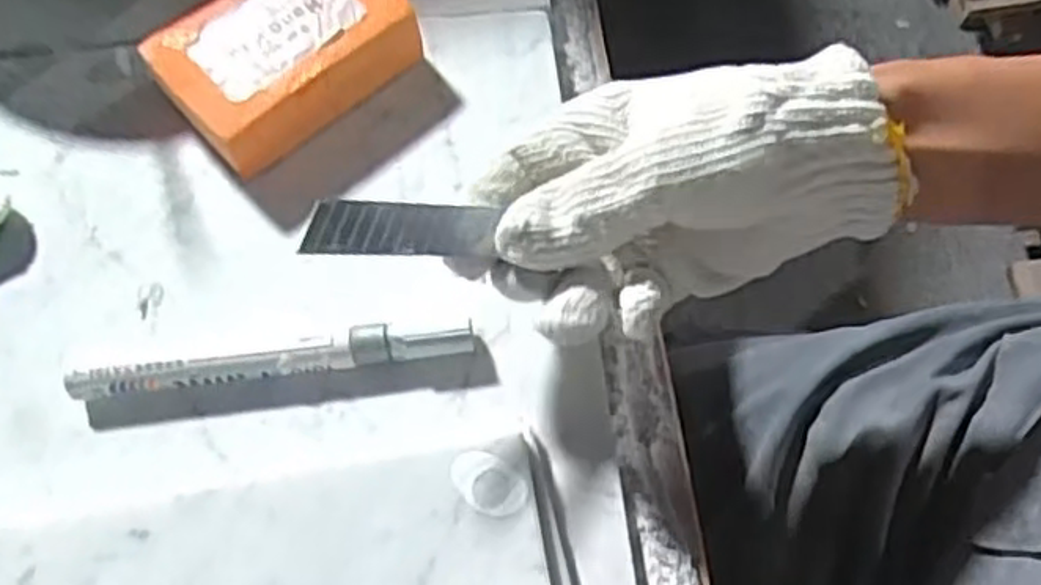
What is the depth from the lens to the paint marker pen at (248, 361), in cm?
35.3
